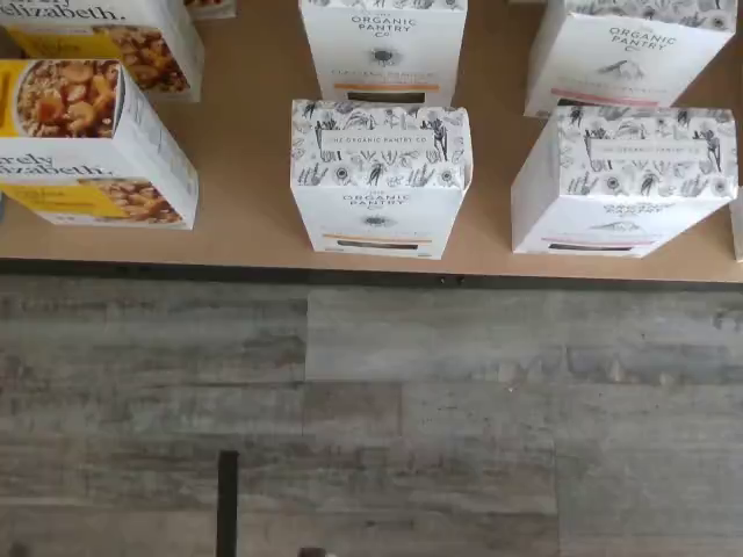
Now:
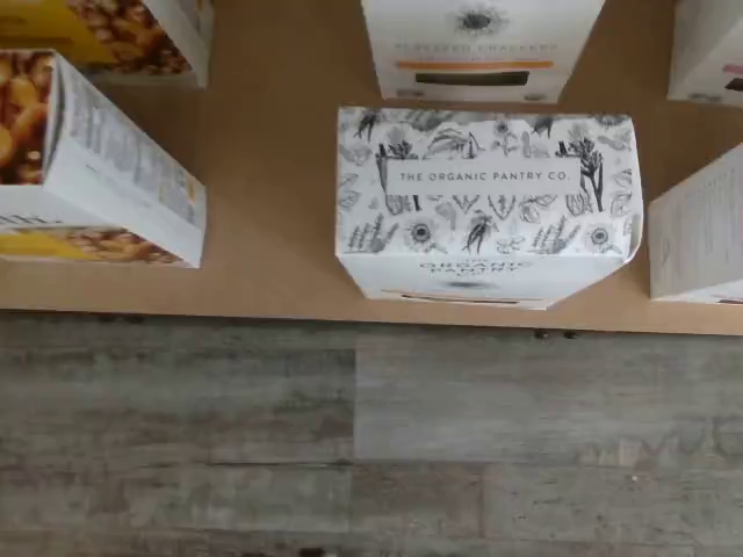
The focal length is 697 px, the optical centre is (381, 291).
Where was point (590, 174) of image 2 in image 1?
[439, 139]
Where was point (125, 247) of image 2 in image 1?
[146, 202]
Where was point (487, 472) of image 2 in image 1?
[404, 388]
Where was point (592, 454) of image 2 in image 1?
[480, 373]
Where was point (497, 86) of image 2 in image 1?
[405, 104]
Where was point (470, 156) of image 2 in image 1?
[371, 128]
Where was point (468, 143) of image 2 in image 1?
[369, 120]
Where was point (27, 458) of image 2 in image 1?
[52, 383]
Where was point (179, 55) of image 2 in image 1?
[182, 76]
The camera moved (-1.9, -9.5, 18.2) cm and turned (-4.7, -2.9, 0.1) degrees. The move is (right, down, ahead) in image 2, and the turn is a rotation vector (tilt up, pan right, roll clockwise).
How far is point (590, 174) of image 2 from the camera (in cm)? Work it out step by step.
In image 1: (439, 139)
Lens distortion: small
Corrected for the turn = (439, 139) rotated by (4.7, 2.9, -0.1) degrees = (476, 77)
Disparity in x = 476 − 590 = -114 px
Pixels from centre = 476 − 381 = 95 px
Depth = (focal length × move right − pixels from centre × move ahead) ÷ disparity = (697 × (-1.9) − 95 × 18.2) ÷ (-114) = (-1324.3 − 1729) ÷ (-114) = -3053.3 ÷ (-114) = 26.8 cm
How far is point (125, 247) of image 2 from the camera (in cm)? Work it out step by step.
In image 1: (146, 202)
Lens distortion: small
Corrected for the turn = (146, 202) rotated by (4.7, 2.9, -0.1) degrees = (182, 145)
Disparity in y = 145 − 247 = -102 px
Pixels from centre = 145 − 291 = -146 px
Depth = (focal length × move down − pixels from centre × move ahead) ÷ disparity = (697 × (-9.5) − (-146) × 18.2) ÷ (-102) = (-6621.5 − (-2657.2)) ÷ (-102) = -3964.3 ÷ (-102) = 38.9 cm
